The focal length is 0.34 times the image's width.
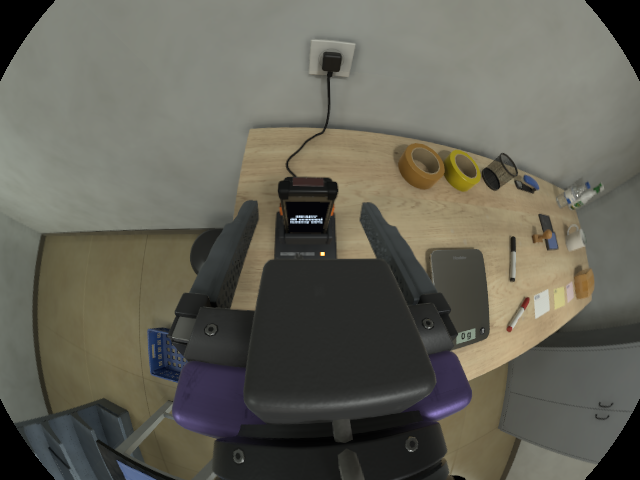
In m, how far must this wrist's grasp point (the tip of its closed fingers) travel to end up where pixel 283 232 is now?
0.192

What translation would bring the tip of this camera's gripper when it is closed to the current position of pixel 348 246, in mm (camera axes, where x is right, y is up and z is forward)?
(63, -36, 249)

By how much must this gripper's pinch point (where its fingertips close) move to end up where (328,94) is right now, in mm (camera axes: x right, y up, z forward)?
(26, 289, 222)

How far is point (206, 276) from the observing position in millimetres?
86

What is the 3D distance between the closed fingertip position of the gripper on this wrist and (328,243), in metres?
0.220

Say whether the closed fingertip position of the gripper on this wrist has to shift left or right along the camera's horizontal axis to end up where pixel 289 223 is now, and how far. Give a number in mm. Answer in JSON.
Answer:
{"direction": "left", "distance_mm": 38}

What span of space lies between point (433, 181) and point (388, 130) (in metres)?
0.201

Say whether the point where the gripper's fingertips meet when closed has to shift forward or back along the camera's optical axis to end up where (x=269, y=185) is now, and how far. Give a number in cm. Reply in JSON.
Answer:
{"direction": "forward", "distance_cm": 27.5}

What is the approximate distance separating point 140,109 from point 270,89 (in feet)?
1.183

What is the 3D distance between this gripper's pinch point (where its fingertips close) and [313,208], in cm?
11.2

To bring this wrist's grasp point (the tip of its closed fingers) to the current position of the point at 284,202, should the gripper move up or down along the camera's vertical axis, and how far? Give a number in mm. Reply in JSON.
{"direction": "up", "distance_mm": 23}

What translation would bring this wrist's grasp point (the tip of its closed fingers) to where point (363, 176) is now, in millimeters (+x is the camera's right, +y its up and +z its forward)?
(107, 121, 301)

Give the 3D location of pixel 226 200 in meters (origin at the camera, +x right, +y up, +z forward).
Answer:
(-0.418, 0.176, 0.889)

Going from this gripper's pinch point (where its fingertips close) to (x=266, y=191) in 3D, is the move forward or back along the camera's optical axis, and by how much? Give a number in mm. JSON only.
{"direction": "forward", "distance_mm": 270}

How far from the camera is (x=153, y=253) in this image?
47.54 inches

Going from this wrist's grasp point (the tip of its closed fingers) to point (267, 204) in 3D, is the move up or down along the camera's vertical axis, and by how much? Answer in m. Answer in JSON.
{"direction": "up", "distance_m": 0.049}

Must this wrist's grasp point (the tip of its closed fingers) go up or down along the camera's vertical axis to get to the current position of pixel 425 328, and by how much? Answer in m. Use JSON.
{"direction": "down", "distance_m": 0.051}

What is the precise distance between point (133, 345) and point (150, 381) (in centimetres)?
28.4

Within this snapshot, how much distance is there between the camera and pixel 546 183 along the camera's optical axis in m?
0.591

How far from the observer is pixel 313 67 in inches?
13.12
